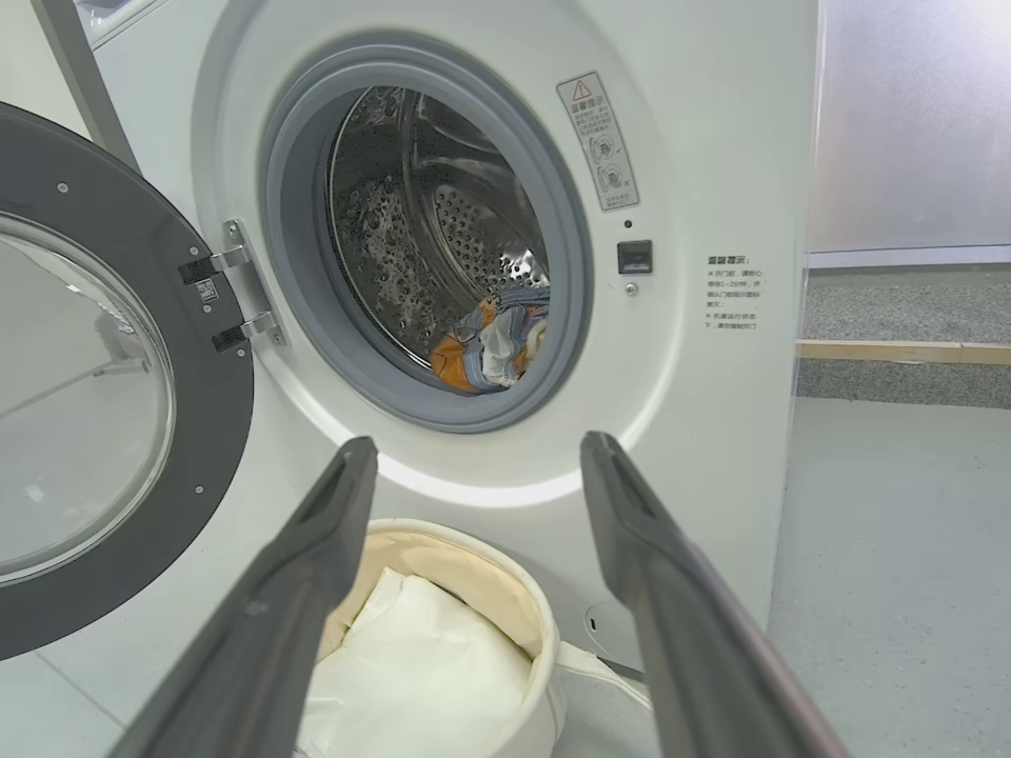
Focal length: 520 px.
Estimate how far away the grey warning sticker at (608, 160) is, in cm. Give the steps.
Real span ≈ 8.5 cm
Edge pixels: (576, 78), (626, 207)
Apparent span = √((626 - 576)² + (207 - 78)²) = 138 px
Depth = focal length × real span / apparent span = 520 × 8.5 / 138 = 32.0 cm
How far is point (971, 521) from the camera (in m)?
0.677
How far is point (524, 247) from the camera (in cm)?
76.1
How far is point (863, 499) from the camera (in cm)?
75.3
